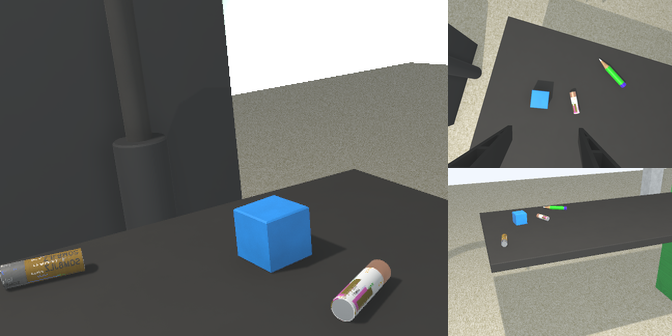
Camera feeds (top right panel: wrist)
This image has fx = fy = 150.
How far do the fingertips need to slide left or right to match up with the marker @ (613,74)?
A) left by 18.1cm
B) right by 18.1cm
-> B
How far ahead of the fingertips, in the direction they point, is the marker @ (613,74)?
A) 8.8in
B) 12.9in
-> B
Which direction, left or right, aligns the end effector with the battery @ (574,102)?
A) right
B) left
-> A
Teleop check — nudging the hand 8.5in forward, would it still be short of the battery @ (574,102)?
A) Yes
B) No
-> A
